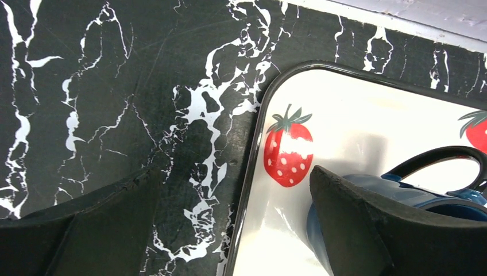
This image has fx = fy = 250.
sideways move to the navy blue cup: Right: 117 millimeters.
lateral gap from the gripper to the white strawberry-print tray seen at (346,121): Right: 89 millimeters.
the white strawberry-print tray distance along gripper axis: 58 millimeters.
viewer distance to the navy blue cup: 125 millimeters.
